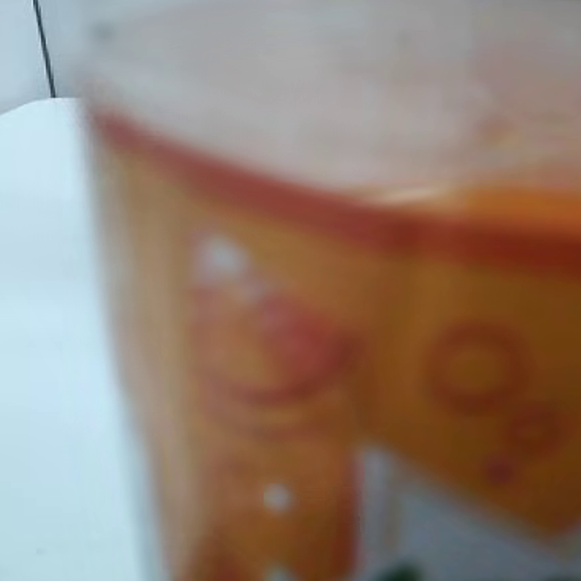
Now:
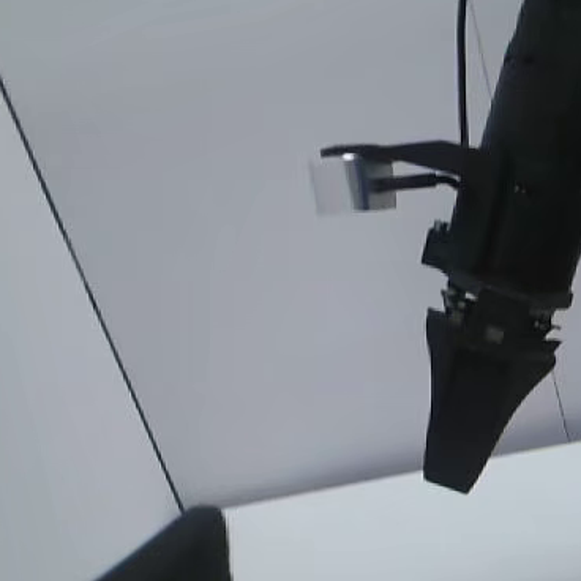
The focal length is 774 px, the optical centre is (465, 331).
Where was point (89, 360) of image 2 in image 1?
out of view
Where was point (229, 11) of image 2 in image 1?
out of view
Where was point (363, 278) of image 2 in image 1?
out of view
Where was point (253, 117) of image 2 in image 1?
out of view
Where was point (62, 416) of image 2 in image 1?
out of view
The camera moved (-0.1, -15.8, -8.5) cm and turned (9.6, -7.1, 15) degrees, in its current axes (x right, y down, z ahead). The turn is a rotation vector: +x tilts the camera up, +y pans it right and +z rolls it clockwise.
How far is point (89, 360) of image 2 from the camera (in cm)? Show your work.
Same point in image 1: out of view, so can't triangulate
Estimated depth ≈ 64.8 cm
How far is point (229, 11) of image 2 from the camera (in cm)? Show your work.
Same point in image 1: out of view, so can't triangulate
Estimated depth ≈ 56.0 cm
